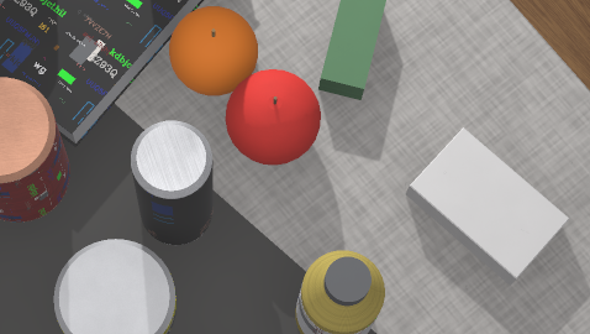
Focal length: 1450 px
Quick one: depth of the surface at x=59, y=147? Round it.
It's 1.00 meters away.
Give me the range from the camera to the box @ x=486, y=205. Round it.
Roughly 1.06 meters from the viewpoint.
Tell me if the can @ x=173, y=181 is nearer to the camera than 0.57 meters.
no
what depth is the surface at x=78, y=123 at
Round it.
Roughly 1.05 meters from the viewpoint.
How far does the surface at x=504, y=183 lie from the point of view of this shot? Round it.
The depth is 1.06 meters.
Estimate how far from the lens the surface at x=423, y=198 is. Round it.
That's 1.06 meters.
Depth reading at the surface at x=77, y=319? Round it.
1.00 meters, roughly.
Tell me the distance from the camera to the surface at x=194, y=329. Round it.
1.04 meters, roughly.
